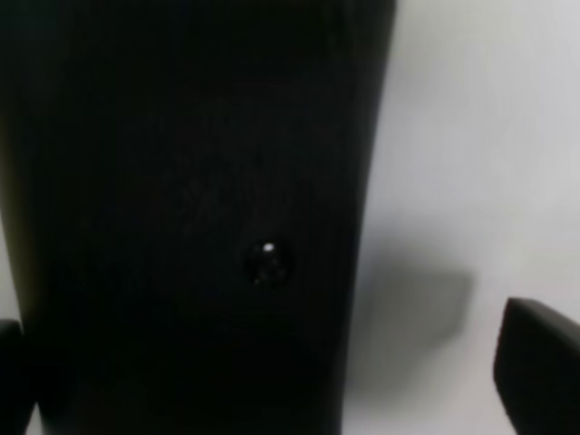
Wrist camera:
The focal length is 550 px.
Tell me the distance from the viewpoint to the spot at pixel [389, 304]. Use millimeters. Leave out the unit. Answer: 139
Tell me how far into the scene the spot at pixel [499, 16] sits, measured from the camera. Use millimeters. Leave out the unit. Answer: 106
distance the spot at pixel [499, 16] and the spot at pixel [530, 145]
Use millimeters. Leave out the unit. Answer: 28
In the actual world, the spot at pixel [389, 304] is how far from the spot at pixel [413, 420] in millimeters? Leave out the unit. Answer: 41
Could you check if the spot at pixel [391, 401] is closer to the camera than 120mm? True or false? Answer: false
